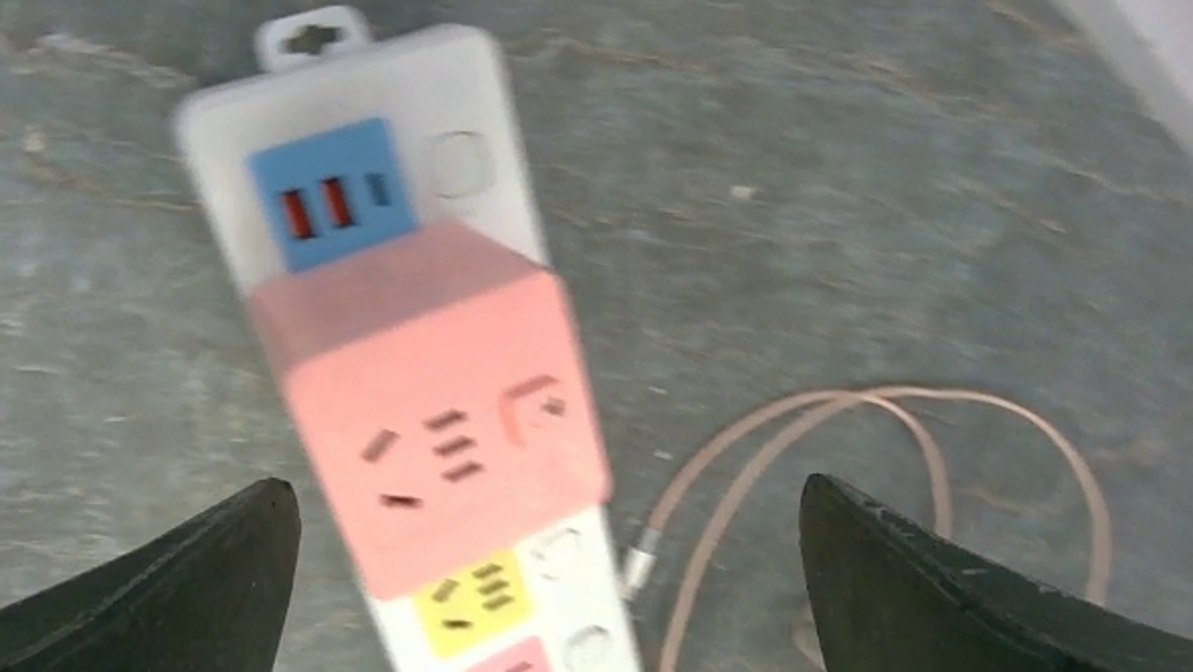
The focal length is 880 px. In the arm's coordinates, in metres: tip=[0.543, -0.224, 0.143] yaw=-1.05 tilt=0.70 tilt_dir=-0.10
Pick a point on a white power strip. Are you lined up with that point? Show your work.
White power strip: at (354, 154)
Where the gripper would land if it went straight down: (467, 429)
Error right in the image: about -0.005 m
Error up in the image: about 0.051 m
Image right, in the arm's axes = (cos(yaw), sin(yaw)) = (cos(-1.05), sin(-1.05)) = (0.498, -0.867)
Image up, in the arm's axes = (-sin(yaw), cos(yaw)) = (0.867, 0.498)
Move = error right * image right + error up * image up = -0.005 * (0.498, -0.867) + 0.051 * (0.867, 0.498) = (0.042, 0.030) m
Goal = tip + move = (0.543, -0.224) + (0.042, 0.030) = (0.585, -0.194) m
Length of the move = sqrt(0.042^2 + 0.030^2) = 0.052 m
Lined up (within 0.02 m)? 0.052 >= 0.02, so no
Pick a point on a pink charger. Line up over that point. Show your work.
Pink charger: at (419, 337)
Where the gripper would land if it went straight down: (467, 429)
Error right in the image: about -0.009 m
Error up in the image: about 0.020 m
Image right, in the arm's axes = (cos(yaw), sin(yaw)) = (cos(-1.05), sin(-1.05)) = (0.498, -0.867)
Image up, in the arm's axes = (-sin(yaw), cos(yaw)) = (0.867, 0.498)
Move = error right * image right + error up * image up = -0.009 * (0.498, -0.867) + 0.020 * (0.867, 0.498) = (0.013, 0.018) m
Goal = tip + move = (0.543, -0.224) + (0.013, 0.018) = (0.556, -0.206) m
Length of the move = sqrt(0.013^2 + 0.018^2) = 0.022 m
Lined up already (within 0.02 m)? 0.022 >= 0.02, so no
